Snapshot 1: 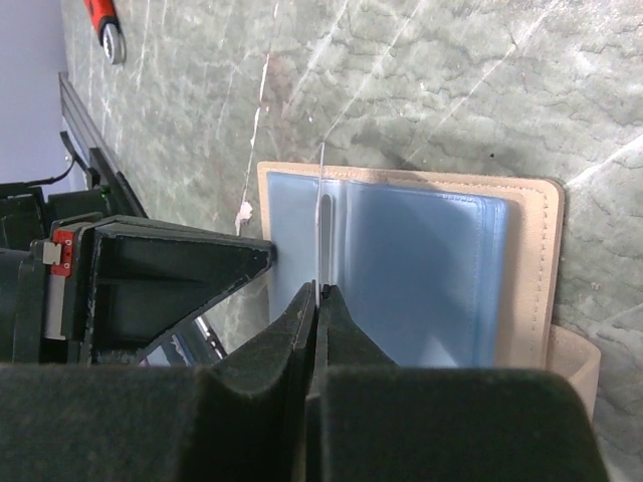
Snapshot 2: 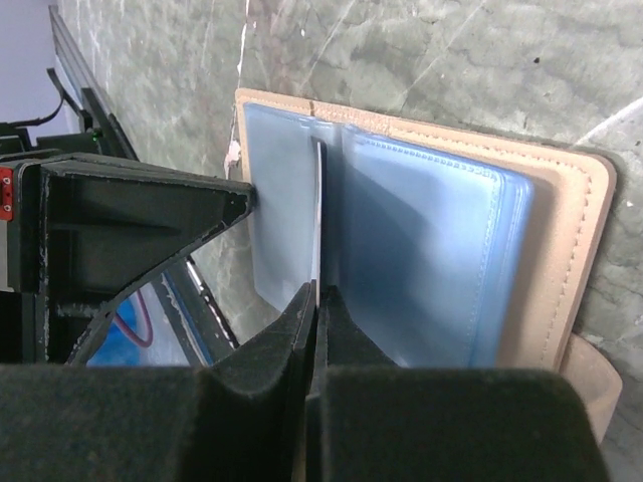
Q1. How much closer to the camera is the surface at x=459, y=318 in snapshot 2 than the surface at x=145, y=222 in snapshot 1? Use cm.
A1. 11.0 cm.

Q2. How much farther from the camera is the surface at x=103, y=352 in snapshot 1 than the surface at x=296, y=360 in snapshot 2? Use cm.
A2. 12.8 cm.

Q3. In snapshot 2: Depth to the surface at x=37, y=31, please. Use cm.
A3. Approx. 61.8 cm.

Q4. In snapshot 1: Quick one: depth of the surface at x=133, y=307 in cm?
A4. Approx. 21.5 cm.

